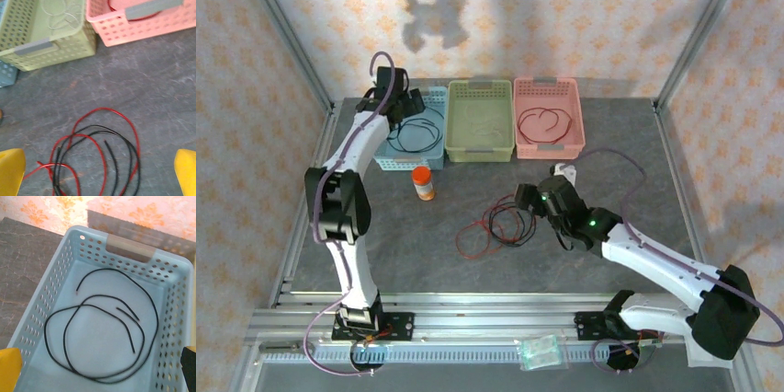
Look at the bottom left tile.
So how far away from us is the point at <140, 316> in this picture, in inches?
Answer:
It's roughly 12 in from the lens.
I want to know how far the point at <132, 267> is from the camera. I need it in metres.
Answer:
It's 0.31 m away.
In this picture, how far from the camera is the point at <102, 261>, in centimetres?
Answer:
31 cm or so.
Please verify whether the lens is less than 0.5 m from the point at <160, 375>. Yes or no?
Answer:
yes
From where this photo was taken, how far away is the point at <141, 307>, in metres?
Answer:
It's about 0.31 m away.
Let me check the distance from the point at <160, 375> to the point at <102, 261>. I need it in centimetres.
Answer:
21 cm or so.
